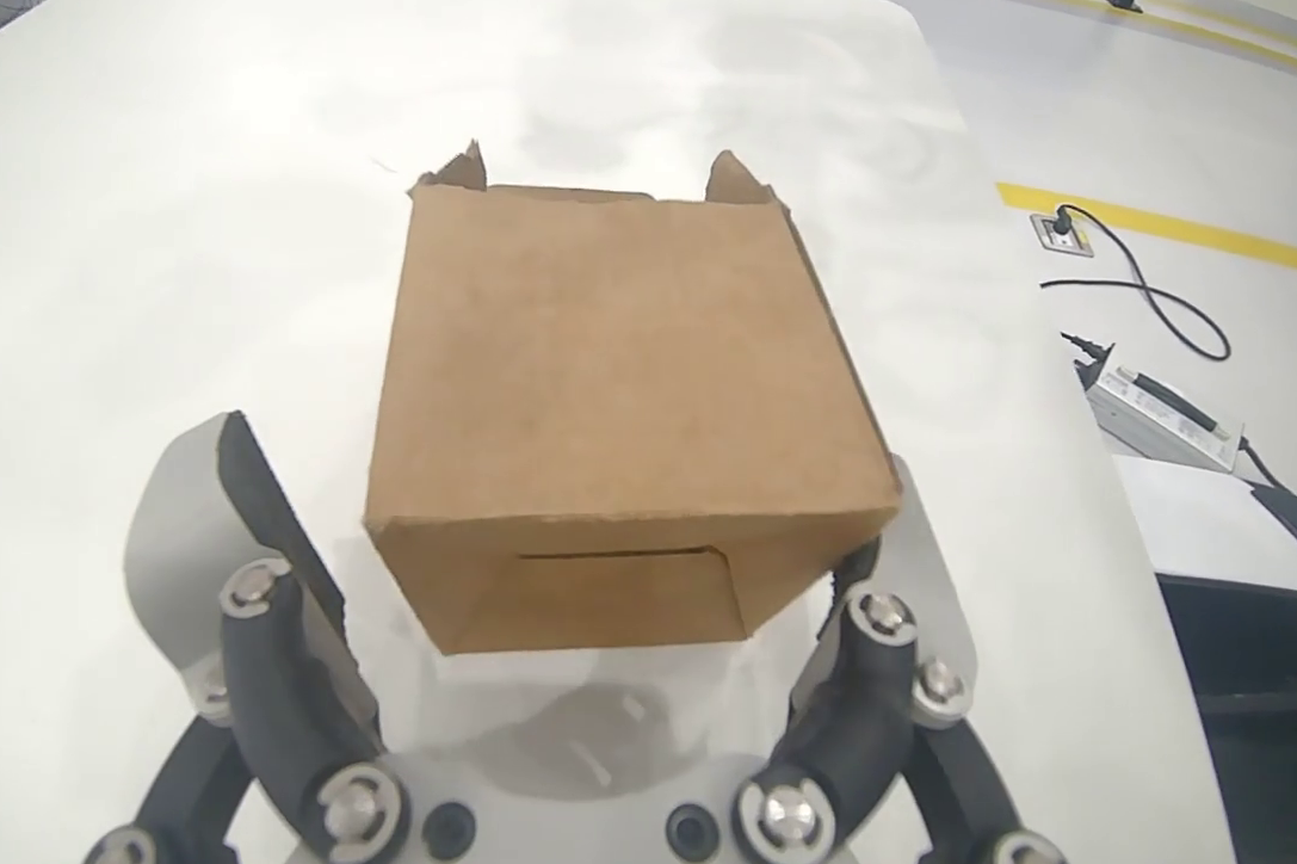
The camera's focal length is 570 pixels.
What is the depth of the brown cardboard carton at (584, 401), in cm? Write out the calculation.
Physical span ≈ 8.3 cm
Edge pixels: (382, 395), (870, 411)
Span in pixels = √((870 - 382)² + (411 - 395)²) = 488 px
Distance = focal length · physical span / span in pixels = 570 · 8.3 / 488 = 9.7 cm
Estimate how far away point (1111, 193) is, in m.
1.35
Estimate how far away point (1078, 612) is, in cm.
16.3
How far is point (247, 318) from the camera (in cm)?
20.3
